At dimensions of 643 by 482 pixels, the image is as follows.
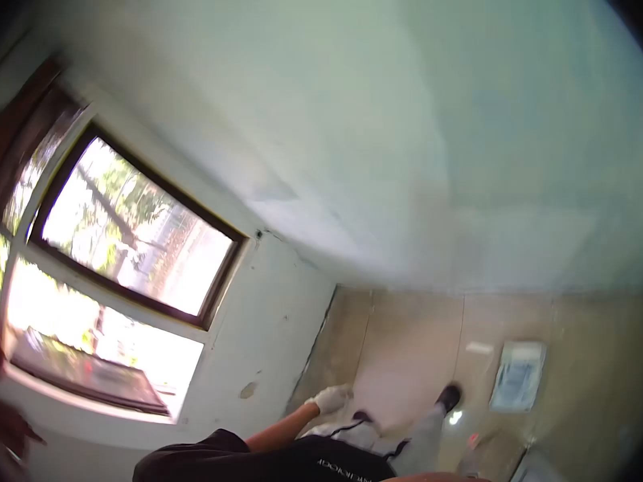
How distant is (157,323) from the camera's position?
0.786 m

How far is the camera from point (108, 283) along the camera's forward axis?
70.2cm

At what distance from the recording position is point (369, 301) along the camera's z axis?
1602 mm

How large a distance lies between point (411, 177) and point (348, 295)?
120.2 cm

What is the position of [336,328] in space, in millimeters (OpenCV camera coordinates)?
(107, 598, 1620)

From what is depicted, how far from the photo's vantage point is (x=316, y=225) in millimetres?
1075

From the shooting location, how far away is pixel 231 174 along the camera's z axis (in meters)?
0.869

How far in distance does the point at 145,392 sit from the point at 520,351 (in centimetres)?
220.8

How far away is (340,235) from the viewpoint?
1110mm

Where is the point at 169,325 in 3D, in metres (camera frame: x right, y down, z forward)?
(-0.629, 0.350, 0.842)

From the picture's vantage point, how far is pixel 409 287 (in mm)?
1391

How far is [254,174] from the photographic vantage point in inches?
32.74

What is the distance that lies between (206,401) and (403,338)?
4.017 feet

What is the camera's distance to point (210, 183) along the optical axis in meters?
0.940

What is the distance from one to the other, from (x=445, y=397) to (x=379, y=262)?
830 mm

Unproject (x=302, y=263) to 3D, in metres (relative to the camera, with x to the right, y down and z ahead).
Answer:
(-0.110, 0.134, 1.441)
